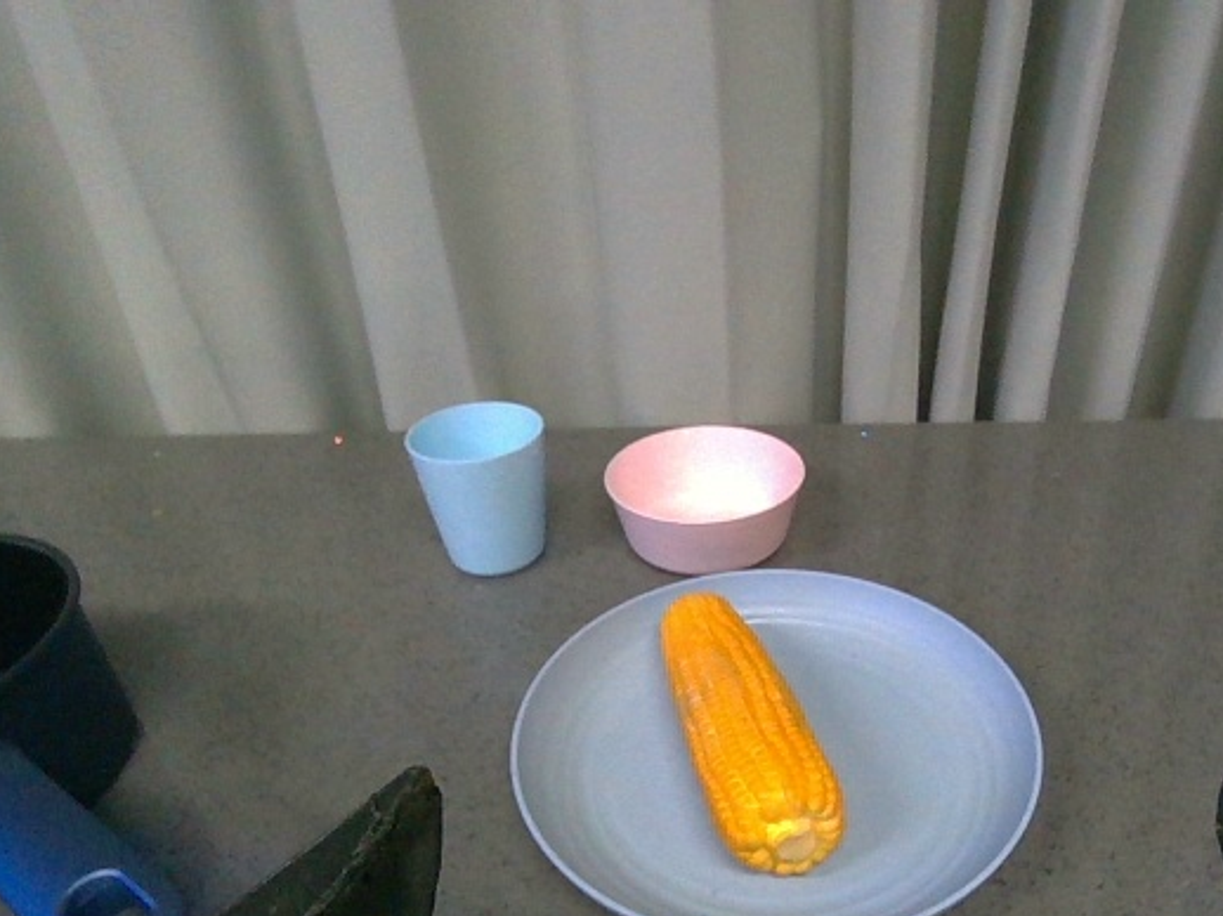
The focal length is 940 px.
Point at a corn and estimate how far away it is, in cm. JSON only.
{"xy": [766, 777], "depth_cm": 35.2}
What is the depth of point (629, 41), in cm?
56.3
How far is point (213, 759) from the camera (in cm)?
43.1
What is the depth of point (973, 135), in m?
0.604
